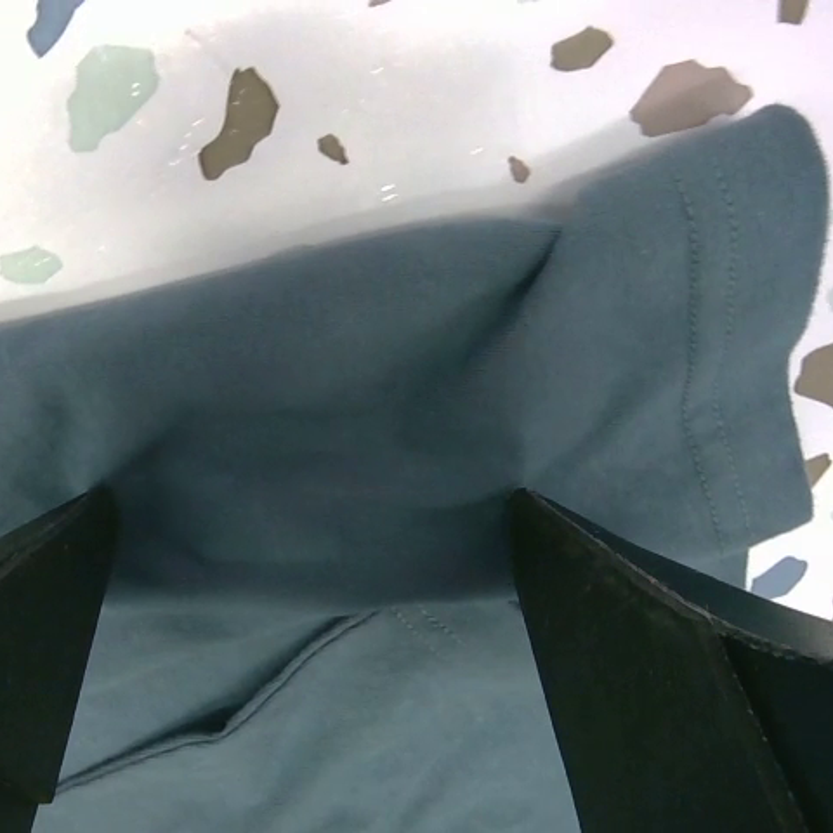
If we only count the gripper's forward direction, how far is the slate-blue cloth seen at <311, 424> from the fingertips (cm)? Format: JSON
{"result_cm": 0.7}
